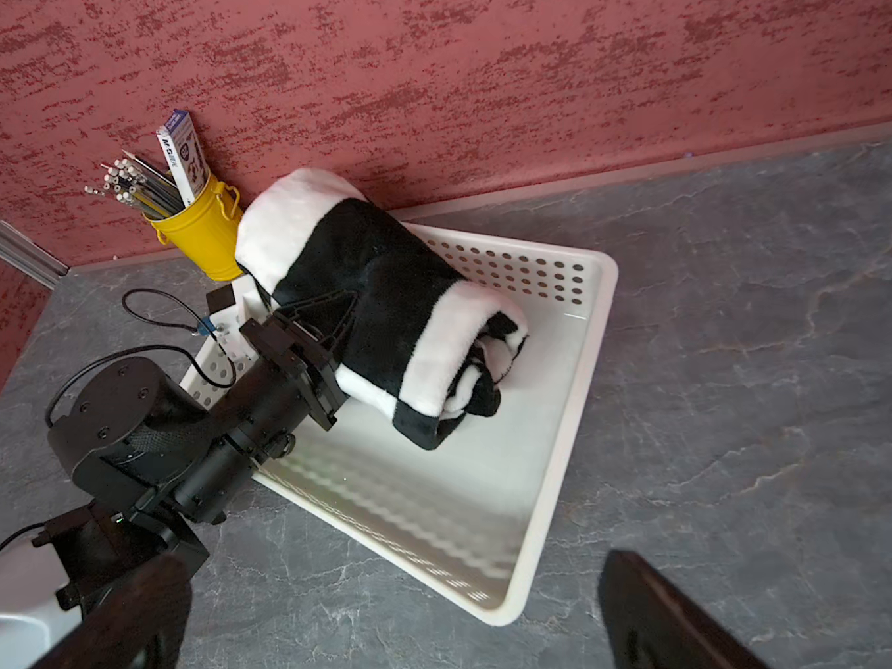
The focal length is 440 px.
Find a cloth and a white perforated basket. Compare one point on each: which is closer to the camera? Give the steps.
Cloth: at (432, 345), depth ~ 31.4 cm
White perforated basket: at (450, 510), depth ~ 37.3 cm
Depths: 31.4 < 37.3
Answer: cloth
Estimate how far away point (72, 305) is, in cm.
71.5
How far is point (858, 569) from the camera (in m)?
0.277
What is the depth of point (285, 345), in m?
0.324
